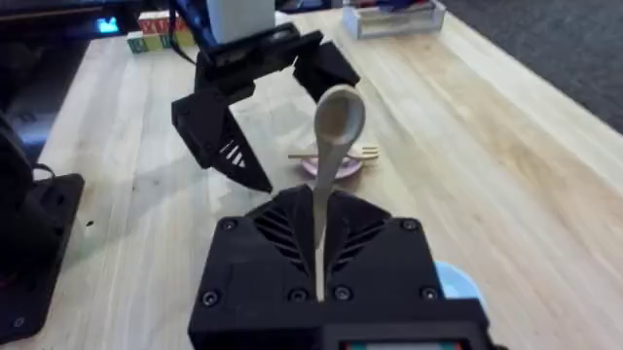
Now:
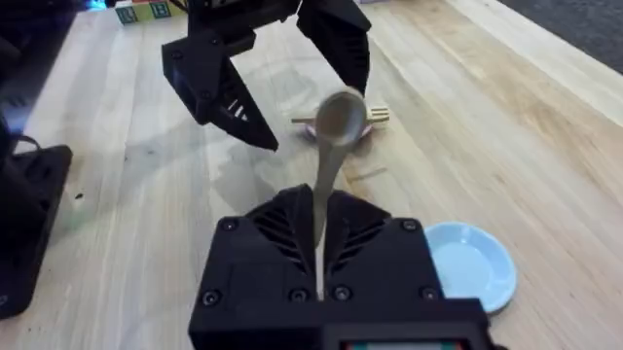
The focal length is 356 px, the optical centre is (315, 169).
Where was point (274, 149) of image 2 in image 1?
[269, 191]
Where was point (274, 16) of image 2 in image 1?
[273, 67]
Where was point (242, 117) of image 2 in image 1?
[241, 163]
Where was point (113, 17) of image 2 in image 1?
[124, 45]
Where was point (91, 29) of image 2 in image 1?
[103, 58]
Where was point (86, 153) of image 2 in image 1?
[96, 181]
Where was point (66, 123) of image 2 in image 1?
[79, 152]
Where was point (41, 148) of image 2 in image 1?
[55, 176]
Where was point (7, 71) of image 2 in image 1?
[19, 87]
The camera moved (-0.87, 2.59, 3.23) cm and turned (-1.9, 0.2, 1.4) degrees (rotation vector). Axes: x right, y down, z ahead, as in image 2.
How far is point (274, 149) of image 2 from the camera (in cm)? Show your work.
Same point in image 1: (269, 191)
Lens distortion: small
Corrected for the turn = (269, 191) rotated by (1.9, -0.2, -1.4) degrees = (268, 180)
Shift in y = 180 − 149 = 31 px
Pixels from centre = 180 − 169 = 11 px
Depth = (focal length × move down − pixels from centre × move ahead) ÷ shift = (356 × 2.59 − 11 × 3.23) ÷ 31 = (922.04 − 35.53) ÷ 31 = 886.51 ÷ 31 = 28.6 cm
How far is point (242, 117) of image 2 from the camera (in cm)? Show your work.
Same point in image 1: (241, 163)
Lens distortion: small
Corrected for the turn = (241, 163) rotated by (1.9, -0.2, -1.4) degrees = (239, 153)
Shift in y = 153 − 117 = 36 px
Pixels from centre = 153 − 169 = -16 px
Depth = (focal length × move down − pixels from centre × move ahead) ÷ shift = (356 × 2.59 − (-16) × 3.23) ÷ 36 = (922.04 − (-51.68)) ÷ 36 = 973.72 ÷ 36 = 27.0 cm
